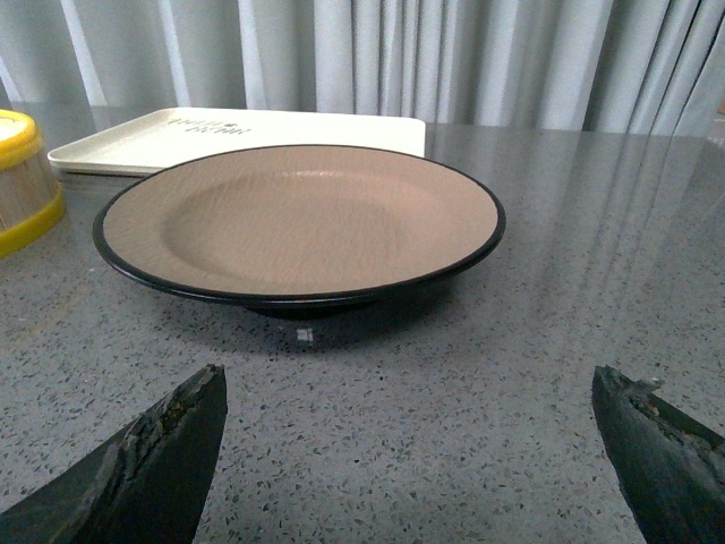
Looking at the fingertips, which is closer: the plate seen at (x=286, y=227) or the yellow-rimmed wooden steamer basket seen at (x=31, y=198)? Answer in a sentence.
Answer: Comparing the plate seen at (x=286, y=227) with the yellow-rimmed wooden steamer basket, the fingertips are nearer to the plate.
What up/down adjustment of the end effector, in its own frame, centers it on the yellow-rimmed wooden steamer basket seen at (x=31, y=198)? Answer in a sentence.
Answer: The gripper's vertical error to the yellow-rimmed wooden steamer basket seen at (x=31, y=198), expressed in its own frame, is 4.1 cm down.
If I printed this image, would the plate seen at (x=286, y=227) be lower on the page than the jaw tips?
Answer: No.
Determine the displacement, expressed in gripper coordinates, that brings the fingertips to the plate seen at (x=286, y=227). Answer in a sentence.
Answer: Measured from the fingertips in gripper coordinates, the plate seen at (x=286, y=227) lies 5.9 cm left, 5.1 cm down and 19.9 cm forward.
